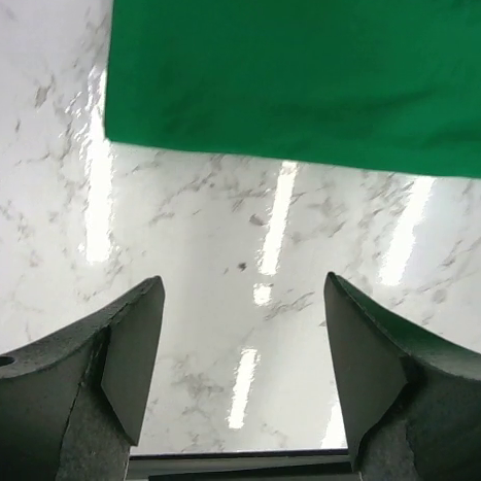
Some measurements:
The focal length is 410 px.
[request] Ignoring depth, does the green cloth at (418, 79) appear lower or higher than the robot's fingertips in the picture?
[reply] higher
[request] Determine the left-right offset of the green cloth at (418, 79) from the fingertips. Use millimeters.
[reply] right: 107 mm
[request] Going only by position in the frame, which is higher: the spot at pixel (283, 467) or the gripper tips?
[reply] the gripper tips
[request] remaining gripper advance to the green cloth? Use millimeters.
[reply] roughly 148 mm
